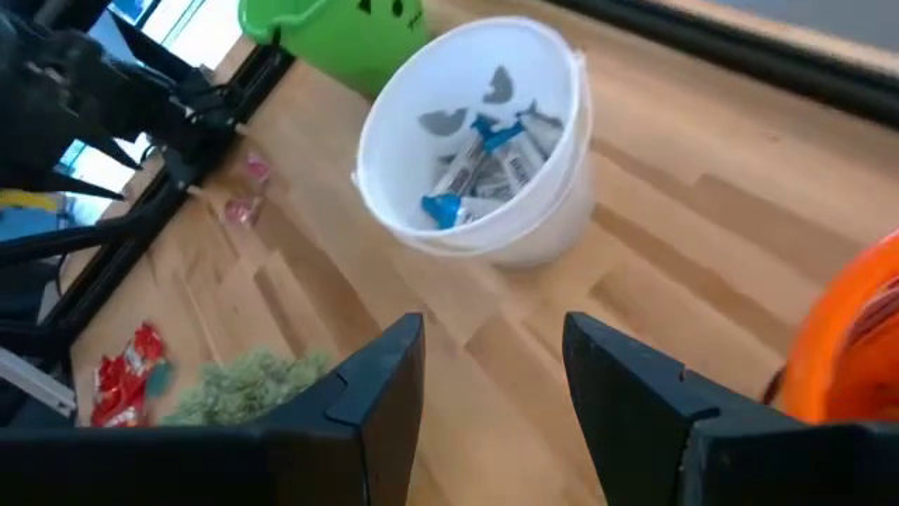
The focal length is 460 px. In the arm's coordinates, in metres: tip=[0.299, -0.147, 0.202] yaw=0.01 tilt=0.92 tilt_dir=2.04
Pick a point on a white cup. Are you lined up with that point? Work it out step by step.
White cup: pixel (478, 141)
Going straight down, the gripper lands at: (647, 411)
Offset right in the picture ≈ -0.086 m
Offset up in the picture ≈ 0.201 m
Picture right, in the arm's axes = (cos(yaw), sin(yaw)) = (cos(0.01), sin(0.01)) = (1.000, 0.010)
Picture up, in the arm's axes = (-sin(yaw), cos(yaw)) = (-0.010, 1.000)
Move = offset right · picture right + offset up · picture up = -0.086 · (1.000, 0.010) + 0.201 · (-0.010, 1.000) = (-0.088, 0.200) m
New position = tip + move = (0.299, -0.147) + (-0.088, 0.200) = (0.211, 0.053) m
Distance to move = √((-0.088)² + 0.200²) = 0.219 m
Lined up (within 0.02 m)? 0.219 ≥ 0.02, so no
